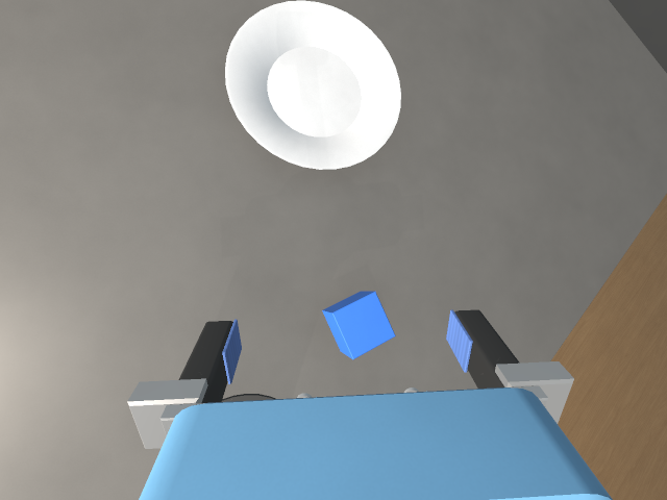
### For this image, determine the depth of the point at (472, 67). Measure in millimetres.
about 328 mm

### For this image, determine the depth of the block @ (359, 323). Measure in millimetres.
about 236 mm

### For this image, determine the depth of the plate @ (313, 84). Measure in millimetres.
about 282 mm

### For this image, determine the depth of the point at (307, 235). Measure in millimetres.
about 270 mm

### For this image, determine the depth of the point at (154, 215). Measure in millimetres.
about 245 mm

